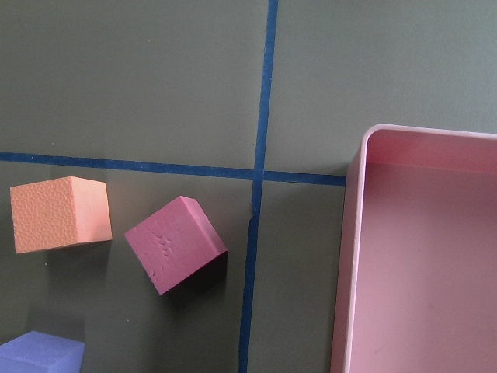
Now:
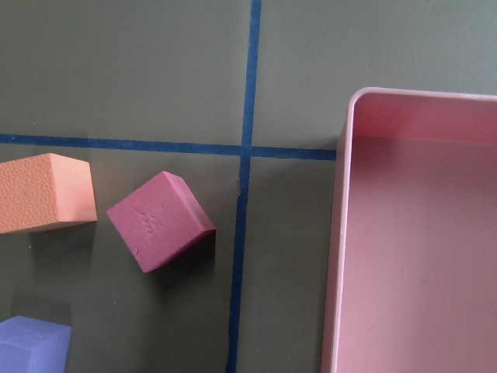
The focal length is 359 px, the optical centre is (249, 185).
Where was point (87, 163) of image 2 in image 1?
[104, 184]
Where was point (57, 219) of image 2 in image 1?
[77, 240]
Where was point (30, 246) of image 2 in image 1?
[46, 263]
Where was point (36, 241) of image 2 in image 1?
[53, 258]
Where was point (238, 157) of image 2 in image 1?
[251, 180]
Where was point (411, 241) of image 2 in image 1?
[418, 266]
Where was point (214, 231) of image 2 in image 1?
[226, 253]
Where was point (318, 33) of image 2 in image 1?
[330, 62]
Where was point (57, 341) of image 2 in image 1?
[71, 358]
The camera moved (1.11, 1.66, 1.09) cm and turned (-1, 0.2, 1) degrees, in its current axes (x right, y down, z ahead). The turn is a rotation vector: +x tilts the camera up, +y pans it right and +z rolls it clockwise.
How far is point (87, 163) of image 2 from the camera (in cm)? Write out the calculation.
Same point in image 1: (104, 184)
Lens distortion: small
Without the rotation = (104, 184) rotated by (1, -0.2, -1) degrees = (102, 180)
Shift in y = 180 - 163 = 17 px
Pixels from centre = 180 - 185 = -5 px
Depth = (focal length * move down - pixels from centre * move ahead) / shift = (359 * 1.66 - (-5) * 1.09) / 17 = (595.94 - (-5.45)) / 17 = 601.39 / 17 = 35.4 cm
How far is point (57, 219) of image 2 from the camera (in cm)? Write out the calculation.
Same point in image 1: (77, 240)
Lens distortion: small
Without the rotation = (77, 240) rotated by (1, -0.2, -1) degrees = (77, 237)
Shift in x = 77 - 57 = 20 px
Pixels from centre = 77 - 249 = -172 px
Depth = (focal length * move right - pixels from centre * move ahead) / shift = (359 * 1.11 - (-172) * 1.09) / 20 = (398.49 - (-187.48)) / 20 = 585.97 / 20 = 29.3 cm
